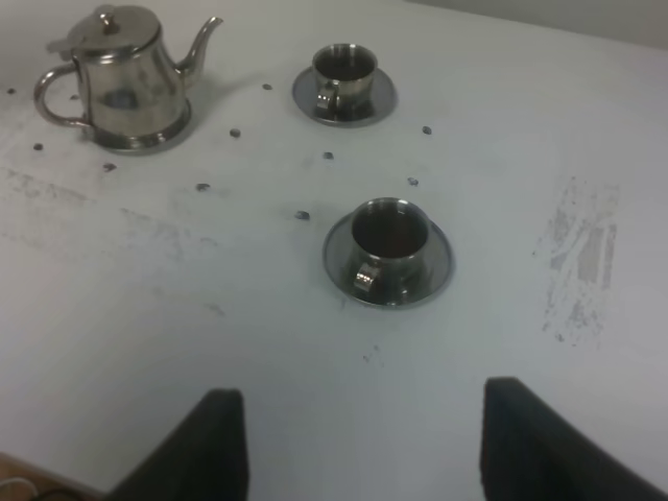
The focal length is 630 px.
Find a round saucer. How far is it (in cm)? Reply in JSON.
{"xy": [305, 89], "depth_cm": 59.3}
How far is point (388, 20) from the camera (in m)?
0.691
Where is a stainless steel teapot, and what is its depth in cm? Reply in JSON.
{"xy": [133, 86], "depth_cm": 49.4}
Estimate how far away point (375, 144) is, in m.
0.554
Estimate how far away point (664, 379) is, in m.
0.403
